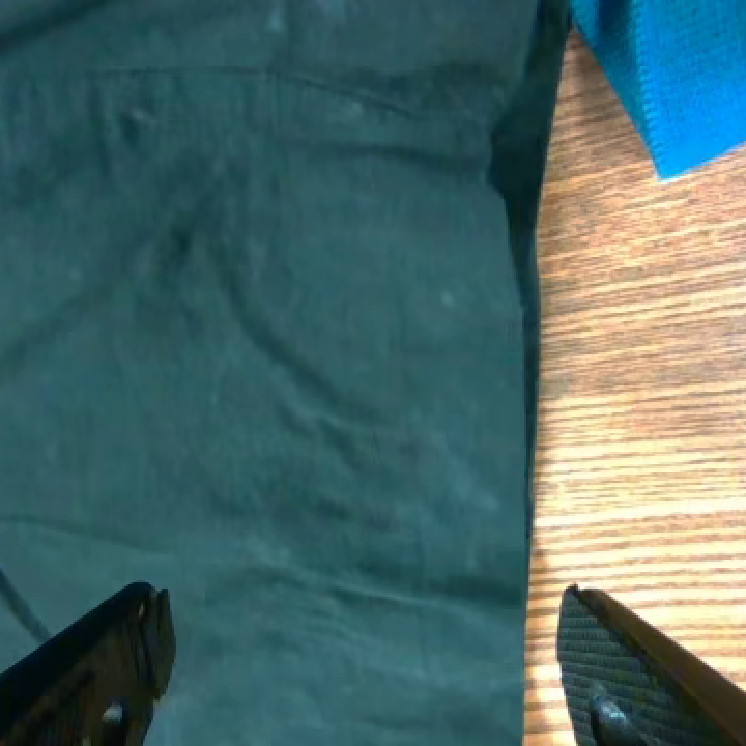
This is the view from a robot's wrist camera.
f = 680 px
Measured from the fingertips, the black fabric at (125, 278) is 11.3 centimetres away.
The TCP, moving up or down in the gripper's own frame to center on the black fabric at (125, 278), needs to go 2.1 centimetres up.
